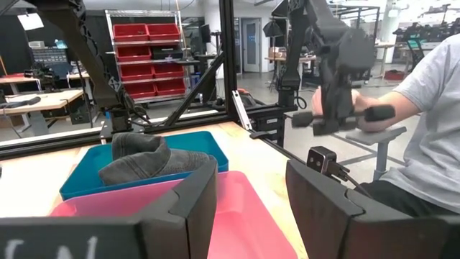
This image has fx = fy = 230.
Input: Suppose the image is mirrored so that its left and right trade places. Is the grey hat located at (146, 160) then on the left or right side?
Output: right
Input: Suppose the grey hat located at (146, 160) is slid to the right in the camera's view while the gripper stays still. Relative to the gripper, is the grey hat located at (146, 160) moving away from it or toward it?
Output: toward it
